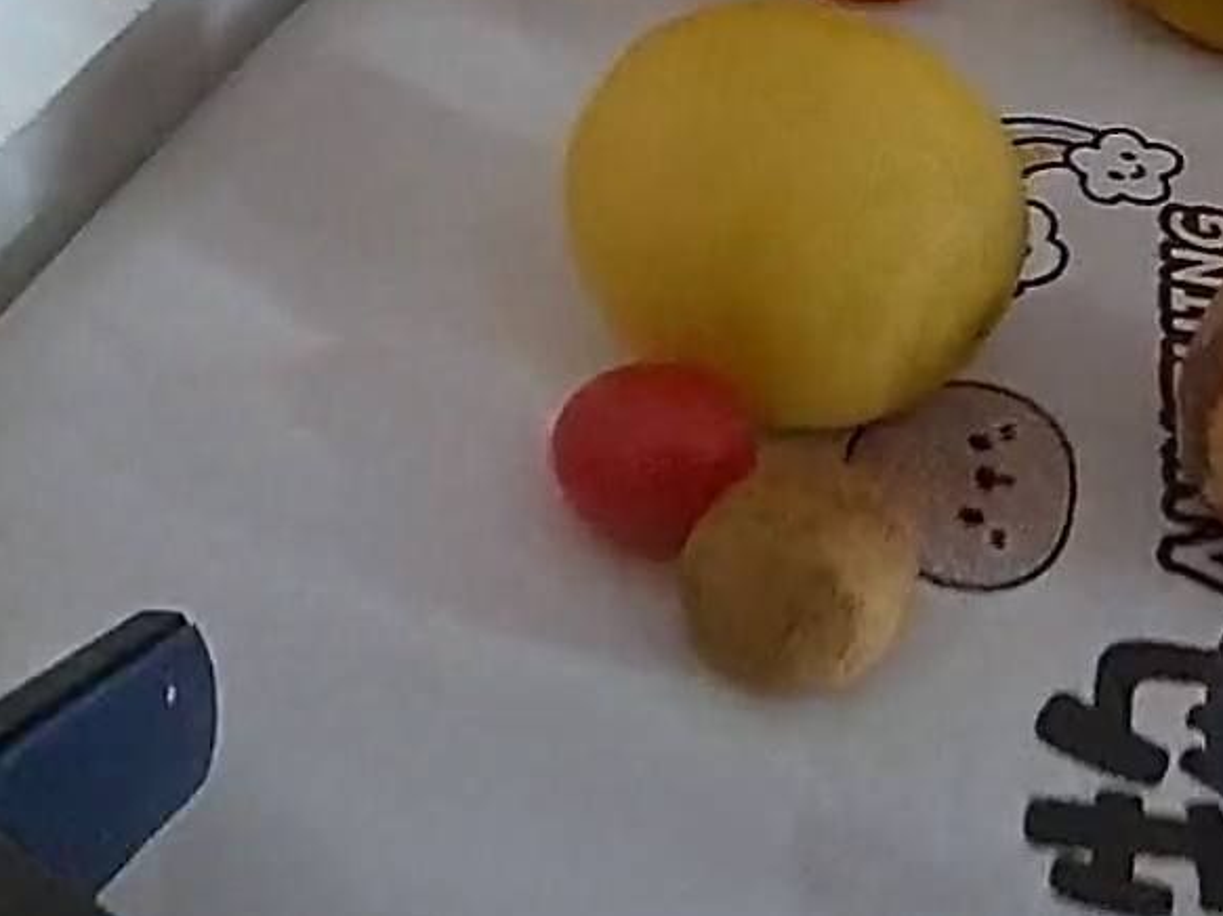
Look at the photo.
Q1. If this photo were rotated a quarter turn clockwise, which part would the big yellow fruit at 797,202 end up in, top or bottom?
Options: top | bottom
A1. bottom

Q2. When the big yellow fruit at 797,202 is dragged toward the photo's centre, which side of it leads, left or right?
Options: left | right
A2. left

